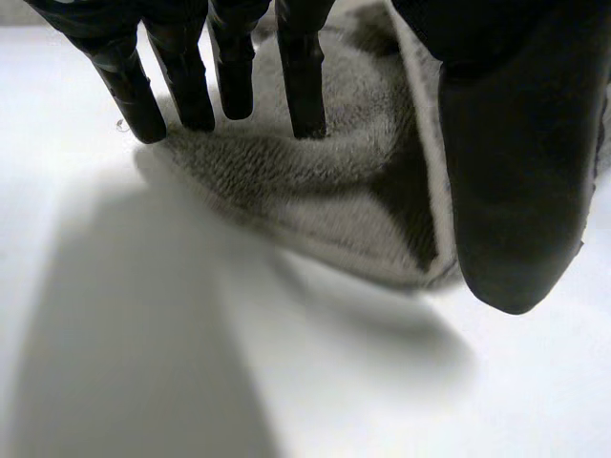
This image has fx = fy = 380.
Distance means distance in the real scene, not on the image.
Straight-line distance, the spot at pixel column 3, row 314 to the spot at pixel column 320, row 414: 168 millimeters.
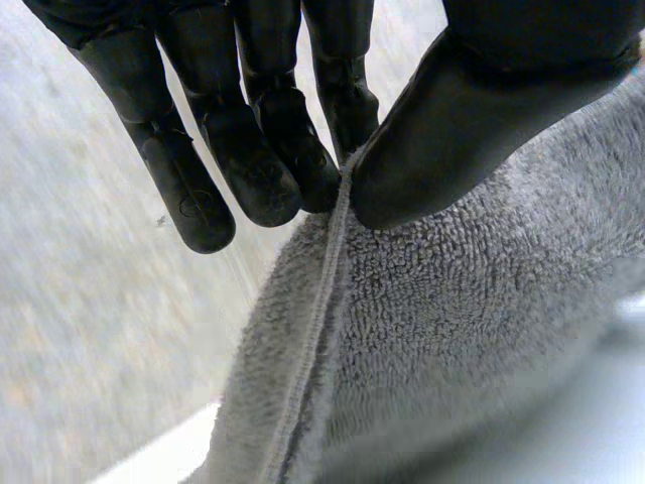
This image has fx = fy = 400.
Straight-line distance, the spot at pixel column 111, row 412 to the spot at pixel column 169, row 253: 221 millimeters.
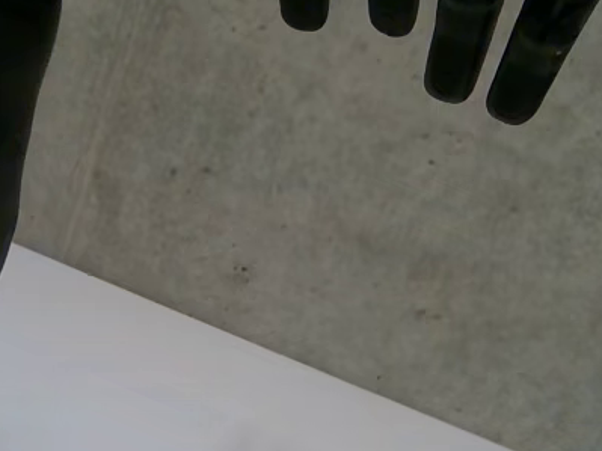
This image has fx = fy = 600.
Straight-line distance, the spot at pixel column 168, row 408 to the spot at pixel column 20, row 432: 129 millimeters.
